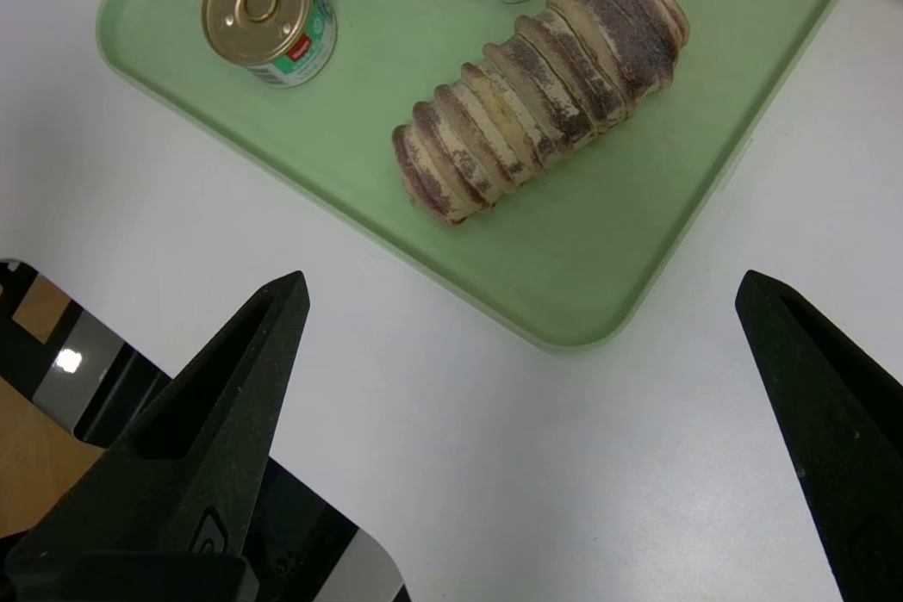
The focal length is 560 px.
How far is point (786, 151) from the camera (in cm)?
26.9
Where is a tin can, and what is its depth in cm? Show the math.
Pixel: (274, 35)
Edges: (209, 43), (334, 43)
Apparent span = 334 - 209 = 125 px
Actual span ≈ 6.7 cm
Depth = focal length * actual span / apparent span = 560 * 6.7 / 125 = 30.0 cm
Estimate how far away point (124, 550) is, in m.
0.061
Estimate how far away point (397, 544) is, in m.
0.308
